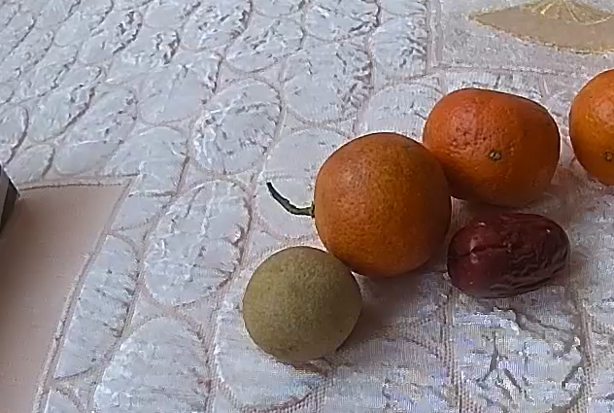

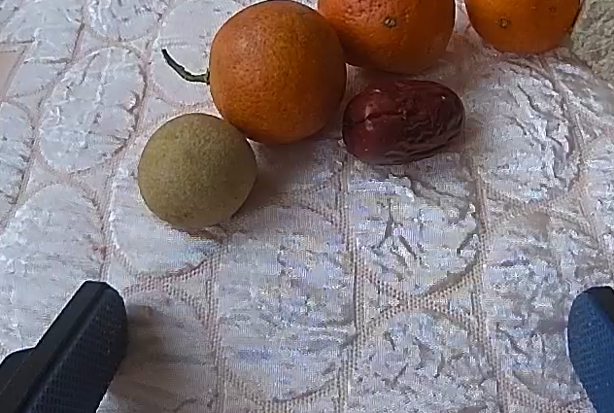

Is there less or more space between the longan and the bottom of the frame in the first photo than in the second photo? Less.
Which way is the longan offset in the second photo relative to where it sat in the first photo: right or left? Left.
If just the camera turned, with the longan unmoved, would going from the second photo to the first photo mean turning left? Yes.
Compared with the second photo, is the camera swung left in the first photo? Yes.
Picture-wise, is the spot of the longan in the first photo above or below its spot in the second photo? Below.
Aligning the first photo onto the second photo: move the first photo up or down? Up.
